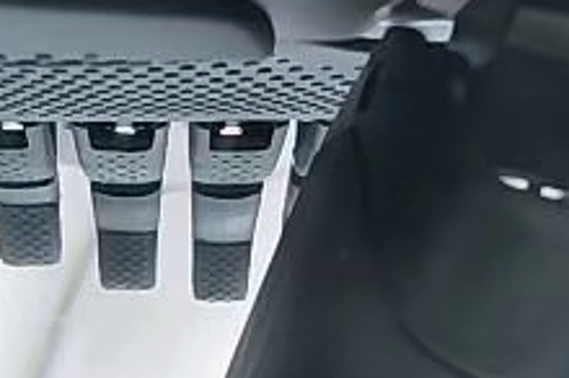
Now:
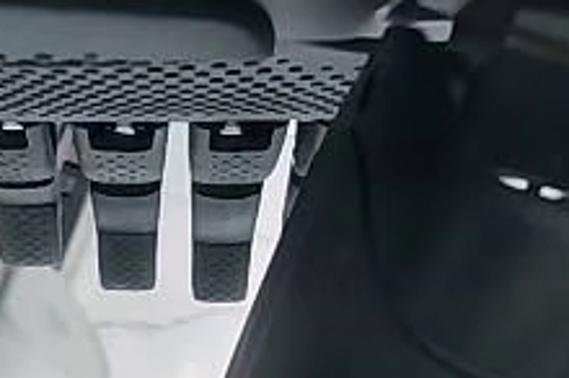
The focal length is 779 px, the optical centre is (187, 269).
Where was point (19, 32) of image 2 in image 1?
on the gripper
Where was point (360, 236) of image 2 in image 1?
on the gripper
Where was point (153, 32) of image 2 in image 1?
on the gripper
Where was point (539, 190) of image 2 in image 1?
on the gripper
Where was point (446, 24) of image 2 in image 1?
on the gripper
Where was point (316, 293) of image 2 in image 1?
on the gripper
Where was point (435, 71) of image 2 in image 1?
on the gripper
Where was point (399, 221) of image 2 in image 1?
on the gripper
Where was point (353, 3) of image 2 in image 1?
on the gripper
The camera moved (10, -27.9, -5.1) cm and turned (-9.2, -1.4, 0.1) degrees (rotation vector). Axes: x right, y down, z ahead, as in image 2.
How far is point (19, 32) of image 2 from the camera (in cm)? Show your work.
Match in image 1: it moves with the camera, so can't triangulate
Depth by eye ≈ 6.5 cm
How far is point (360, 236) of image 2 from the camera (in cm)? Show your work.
Match in image 1: it moves with the camera, so can't triangulate
Depth by eye ≈ 6.3 cm
